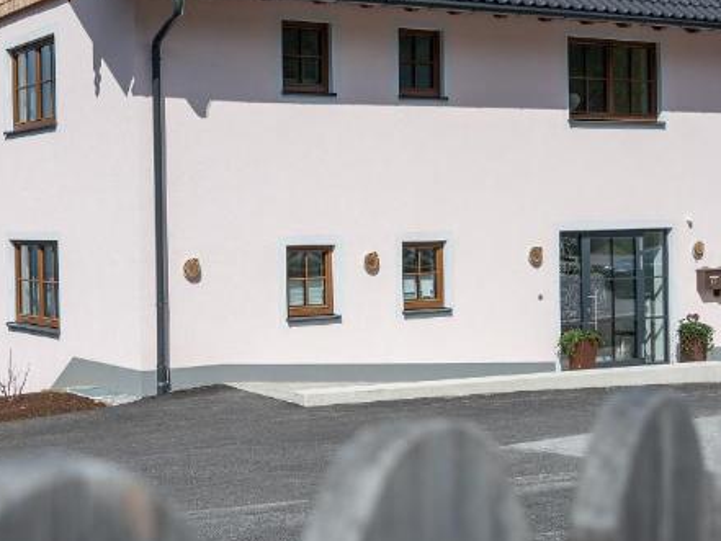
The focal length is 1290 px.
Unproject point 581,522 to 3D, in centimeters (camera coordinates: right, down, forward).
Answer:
(27, 31, 167)

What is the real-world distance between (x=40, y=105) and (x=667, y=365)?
9624mm

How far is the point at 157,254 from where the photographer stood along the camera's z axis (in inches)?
617

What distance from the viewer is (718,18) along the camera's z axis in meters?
19.9

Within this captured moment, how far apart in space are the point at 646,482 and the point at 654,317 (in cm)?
1896

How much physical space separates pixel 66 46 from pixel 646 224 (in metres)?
9.03

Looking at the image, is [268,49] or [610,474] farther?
[268,49]

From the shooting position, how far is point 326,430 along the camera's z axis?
12882 millimetres

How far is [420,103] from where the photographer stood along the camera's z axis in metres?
17.7

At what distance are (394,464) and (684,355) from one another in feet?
63.3

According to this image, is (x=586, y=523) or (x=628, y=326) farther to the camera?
(x=628, y=326)

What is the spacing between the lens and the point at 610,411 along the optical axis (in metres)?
1.76

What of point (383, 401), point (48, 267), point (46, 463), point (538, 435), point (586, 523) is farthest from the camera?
point (48, 267)

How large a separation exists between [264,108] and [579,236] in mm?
5574

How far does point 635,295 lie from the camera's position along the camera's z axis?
791 inches

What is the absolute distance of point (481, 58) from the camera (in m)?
18.4

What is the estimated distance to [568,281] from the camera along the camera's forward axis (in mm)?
19367

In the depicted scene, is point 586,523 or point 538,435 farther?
point 538,435

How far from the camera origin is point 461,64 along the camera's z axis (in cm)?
1819

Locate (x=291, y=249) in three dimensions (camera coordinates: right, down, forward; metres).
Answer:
(-0.91, -0.28, 16.91)

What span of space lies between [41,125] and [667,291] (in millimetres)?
9728

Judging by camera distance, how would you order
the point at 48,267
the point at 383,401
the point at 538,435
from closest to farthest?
the point at 538,435
the point at 383,401
the point at 48,267

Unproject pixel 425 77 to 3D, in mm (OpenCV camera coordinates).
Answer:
(893, -2685, 18064)
